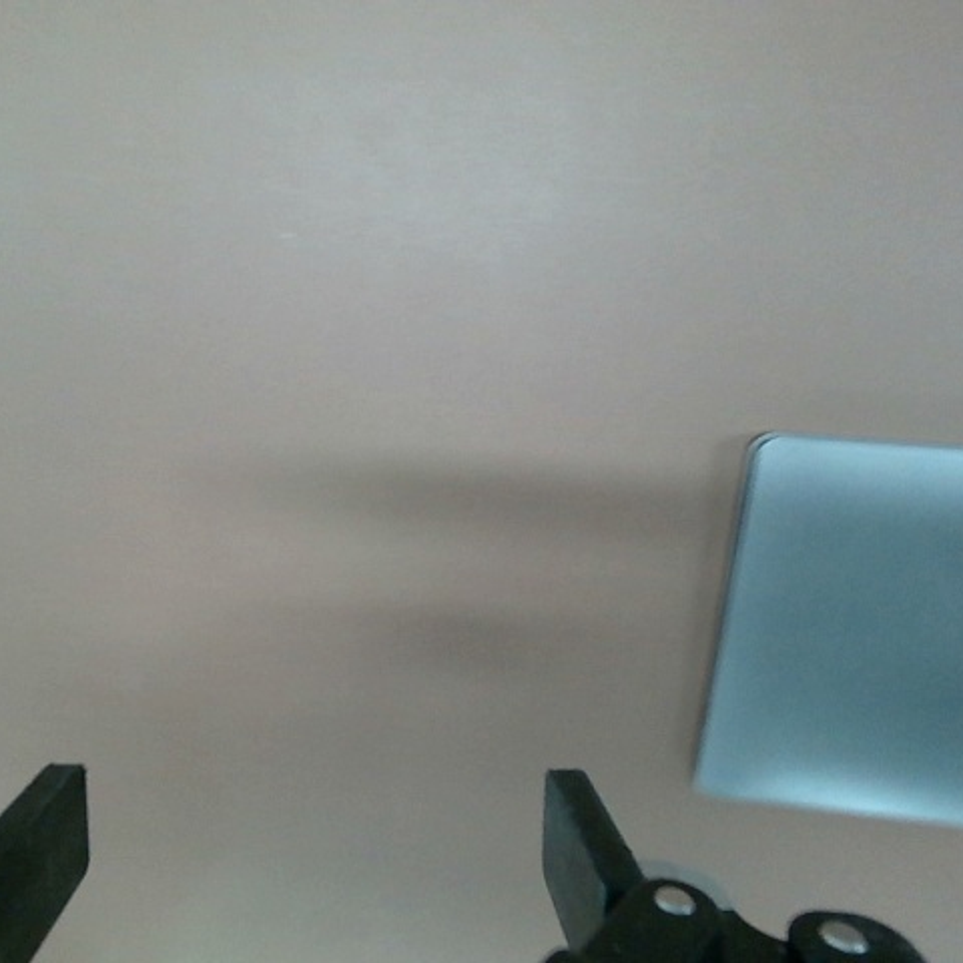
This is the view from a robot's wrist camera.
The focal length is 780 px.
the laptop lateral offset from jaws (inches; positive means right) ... 10.8
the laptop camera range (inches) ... 16.4
